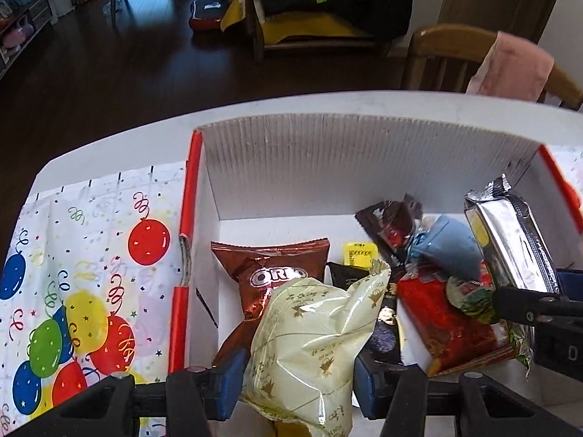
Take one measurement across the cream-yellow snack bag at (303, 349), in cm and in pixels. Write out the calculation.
Actual size ≈ 4.2 cm
Endpoints: (253, 337), (354, 362)
Size in the image = √((354 − 253)² + (362 − 337)²) = 104 px
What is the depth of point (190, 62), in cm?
168.9
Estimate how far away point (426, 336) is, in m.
0.248
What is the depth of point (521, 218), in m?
0.182
